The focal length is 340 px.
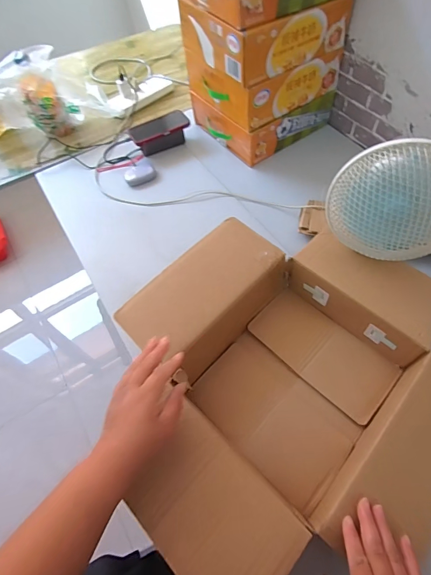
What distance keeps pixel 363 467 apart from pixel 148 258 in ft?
1.933

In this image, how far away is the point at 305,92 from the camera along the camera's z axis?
0.835 meters

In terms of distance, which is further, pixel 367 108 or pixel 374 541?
pixel 367 108

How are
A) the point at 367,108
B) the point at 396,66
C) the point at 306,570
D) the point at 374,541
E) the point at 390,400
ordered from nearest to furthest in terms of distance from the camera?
1. the point at 374,541
2. the point at 306,570
3. the point at 390,400
4. the point at 396,66
5. the point at 367,108

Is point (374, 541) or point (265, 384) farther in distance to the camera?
point (265, 384)

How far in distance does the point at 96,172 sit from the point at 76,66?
619 millimetres

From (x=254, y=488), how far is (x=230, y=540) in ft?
0.192

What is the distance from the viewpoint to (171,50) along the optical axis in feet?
4.216

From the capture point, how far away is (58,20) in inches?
64.99

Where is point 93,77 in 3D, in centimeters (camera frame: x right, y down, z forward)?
(-43.1, -74.5, 119.6)

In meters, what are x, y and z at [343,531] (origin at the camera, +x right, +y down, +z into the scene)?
(0.153, 0.290, 0.410)

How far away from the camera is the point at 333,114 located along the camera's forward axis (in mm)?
941

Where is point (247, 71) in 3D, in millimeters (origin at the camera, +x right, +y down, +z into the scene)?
(67, -458, 698)

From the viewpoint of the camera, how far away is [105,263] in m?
0.787

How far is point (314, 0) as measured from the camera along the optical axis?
67.9 centimetres

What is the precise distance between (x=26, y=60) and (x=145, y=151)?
0.378 metres

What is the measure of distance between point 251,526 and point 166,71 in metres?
1.345

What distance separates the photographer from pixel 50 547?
325mm

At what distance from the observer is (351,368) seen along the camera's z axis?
0.602 metres

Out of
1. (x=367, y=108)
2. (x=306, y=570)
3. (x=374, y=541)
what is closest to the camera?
(x=374, y=541)

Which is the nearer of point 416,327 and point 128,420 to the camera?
point 128,420

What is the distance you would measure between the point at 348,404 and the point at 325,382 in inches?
1.97

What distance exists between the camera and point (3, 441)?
1440mm
